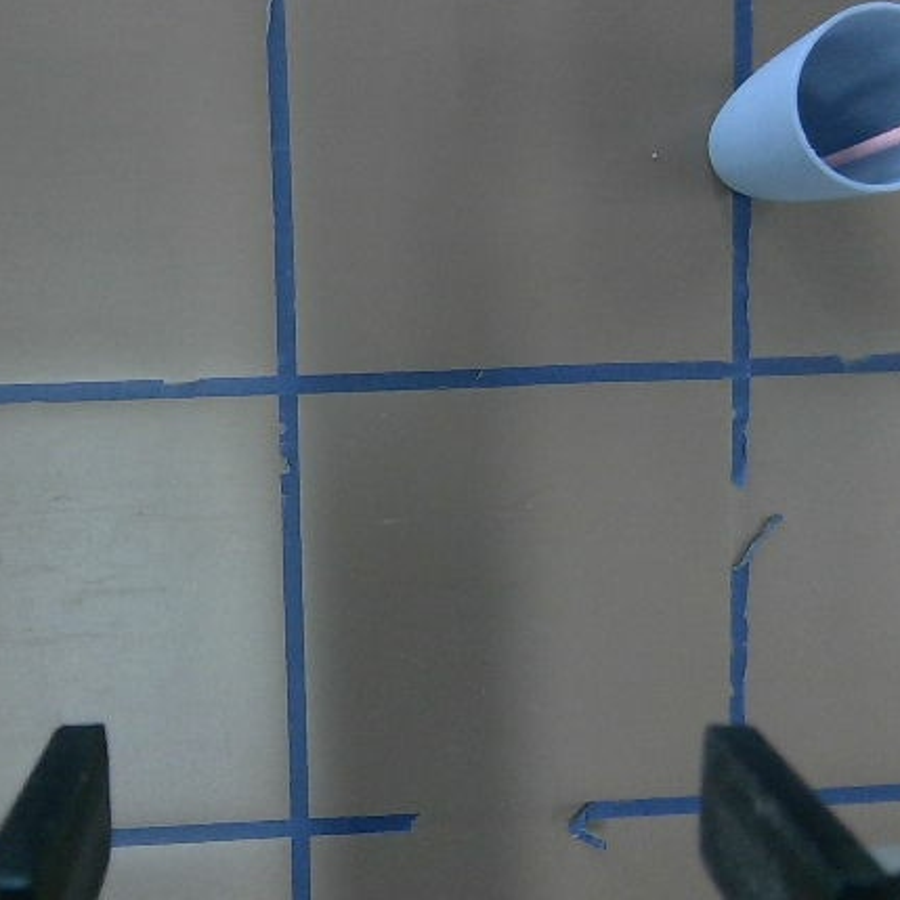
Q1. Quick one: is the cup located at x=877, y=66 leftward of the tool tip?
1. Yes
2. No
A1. 2

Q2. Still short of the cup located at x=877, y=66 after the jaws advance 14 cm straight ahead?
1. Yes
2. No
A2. 1

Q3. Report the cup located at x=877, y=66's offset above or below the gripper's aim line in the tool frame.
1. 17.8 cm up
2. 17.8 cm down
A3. 1

